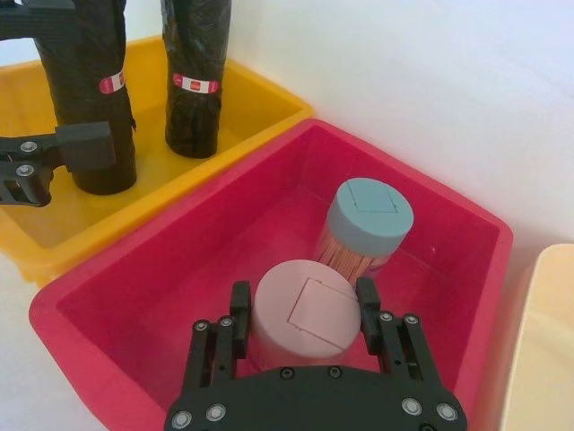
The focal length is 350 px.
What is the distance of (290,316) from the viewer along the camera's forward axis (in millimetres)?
141

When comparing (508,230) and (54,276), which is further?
(508,230)

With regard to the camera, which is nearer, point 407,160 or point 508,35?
point 508,35

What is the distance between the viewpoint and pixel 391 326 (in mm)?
141

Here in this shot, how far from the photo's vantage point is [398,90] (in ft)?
0.893

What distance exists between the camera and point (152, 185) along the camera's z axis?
0.295 metres

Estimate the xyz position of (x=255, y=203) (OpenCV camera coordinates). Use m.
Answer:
(-0.025, -0.009, 0.265)

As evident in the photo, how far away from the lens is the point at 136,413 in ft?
0.410

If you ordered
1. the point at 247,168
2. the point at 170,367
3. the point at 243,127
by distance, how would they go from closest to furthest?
the point at 170,367, the point at 247,168, the point at 243,127

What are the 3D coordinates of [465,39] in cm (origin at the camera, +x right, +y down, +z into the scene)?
(11.7, -11.6, 23.0)

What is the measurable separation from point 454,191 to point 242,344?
8.02 inches

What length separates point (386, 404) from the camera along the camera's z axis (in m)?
0.094

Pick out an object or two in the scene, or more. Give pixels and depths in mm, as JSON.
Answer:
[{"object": "pink-lidded jar", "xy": [300, 310], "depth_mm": 143}, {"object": "red bin", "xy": [117, 269], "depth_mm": 173}, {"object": "blue-lidded jar", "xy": [369, 215], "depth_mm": 200}]

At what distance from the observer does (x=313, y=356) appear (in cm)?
13.1

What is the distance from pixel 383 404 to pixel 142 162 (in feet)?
0.921

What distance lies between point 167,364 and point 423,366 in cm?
14.9

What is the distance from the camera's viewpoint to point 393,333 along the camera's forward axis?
0.139 metres

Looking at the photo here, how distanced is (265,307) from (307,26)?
239 millimetres
